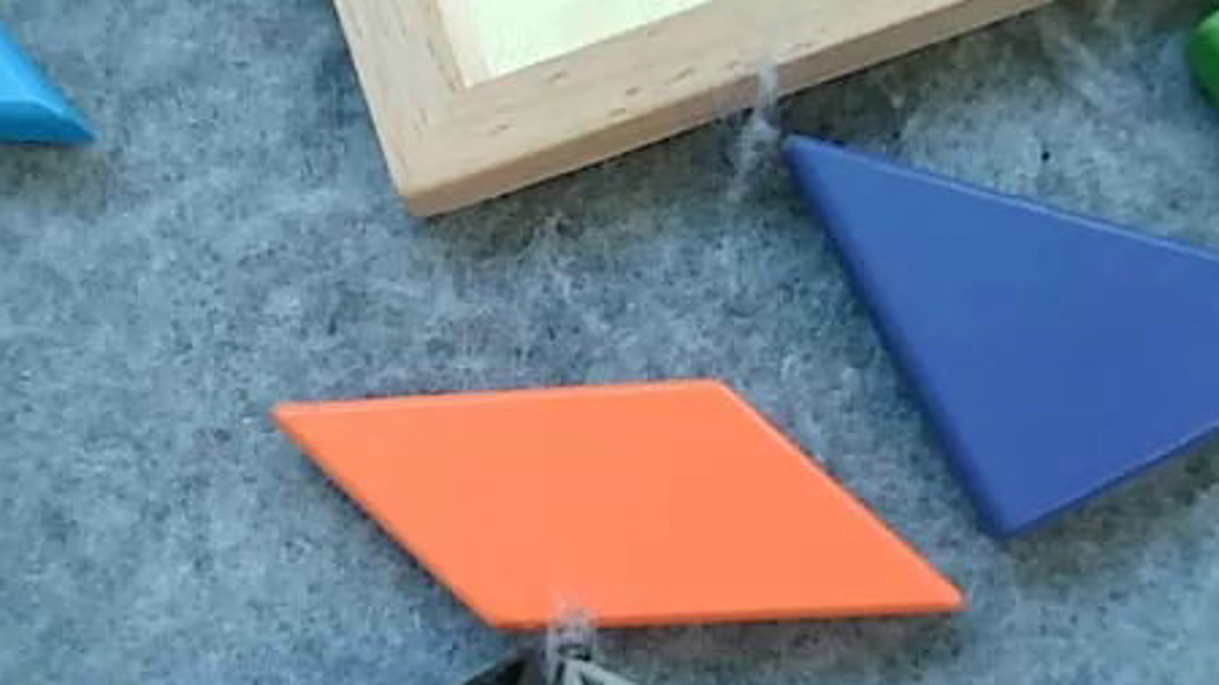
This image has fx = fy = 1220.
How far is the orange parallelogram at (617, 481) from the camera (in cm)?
12.7
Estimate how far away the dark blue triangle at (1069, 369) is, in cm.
12.4
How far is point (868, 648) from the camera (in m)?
0.13
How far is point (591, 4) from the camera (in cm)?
13.1
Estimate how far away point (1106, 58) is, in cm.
13.3
